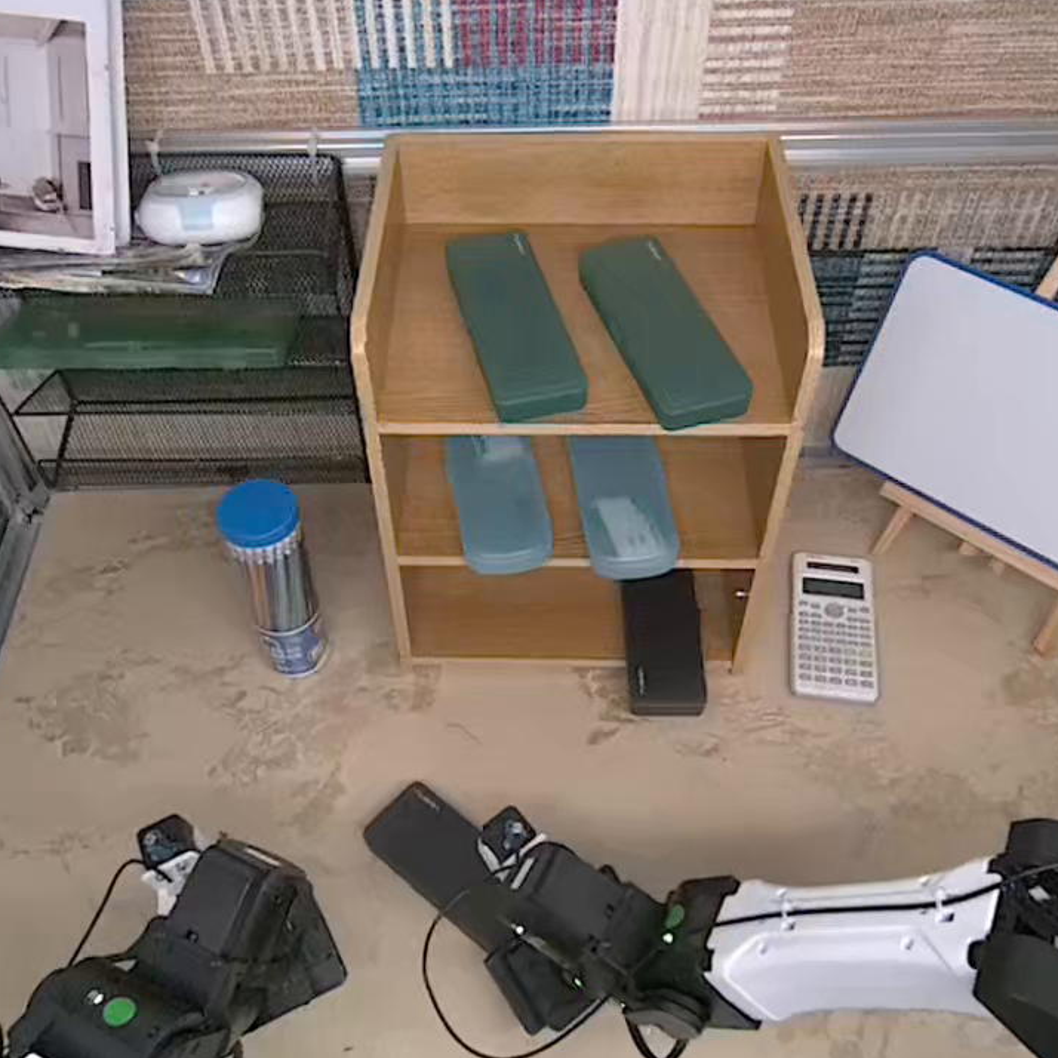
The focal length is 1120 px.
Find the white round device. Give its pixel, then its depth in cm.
(191, 208), 88.7 cm
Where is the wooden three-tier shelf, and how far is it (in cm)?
(590, 360), 85.3 cm
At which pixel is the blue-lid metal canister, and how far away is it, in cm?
(260, 516), 93.5 cm
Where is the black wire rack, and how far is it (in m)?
(88, 427), 1.202 m
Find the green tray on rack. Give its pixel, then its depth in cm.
(40, 332), 100.8 cm
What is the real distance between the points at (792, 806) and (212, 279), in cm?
64.4
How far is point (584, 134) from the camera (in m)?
0.960
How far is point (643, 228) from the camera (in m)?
0.957
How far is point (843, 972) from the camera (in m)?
0.562
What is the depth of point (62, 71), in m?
0.799
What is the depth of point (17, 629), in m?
1.113
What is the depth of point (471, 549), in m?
0.928
